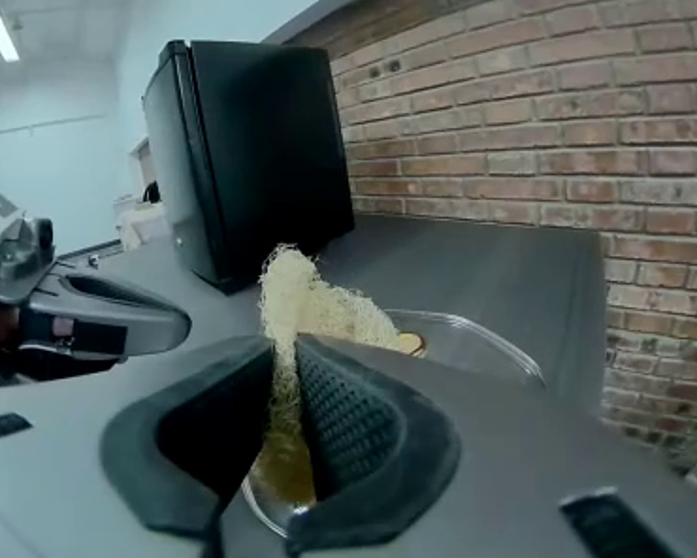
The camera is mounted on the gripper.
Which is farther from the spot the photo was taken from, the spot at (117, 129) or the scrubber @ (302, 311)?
spot at (117, 129)
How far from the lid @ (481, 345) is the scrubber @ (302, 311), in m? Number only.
0.299
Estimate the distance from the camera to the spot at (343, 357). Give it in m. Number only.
0.100
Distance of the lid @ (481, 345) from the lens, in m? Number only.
0.350
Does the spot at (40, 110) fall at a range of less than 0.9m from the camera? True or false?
false
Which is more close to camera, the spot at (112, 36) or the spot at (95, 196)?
spot at (112, 36)
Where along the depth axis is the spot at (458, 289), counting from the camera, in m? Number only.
0.469
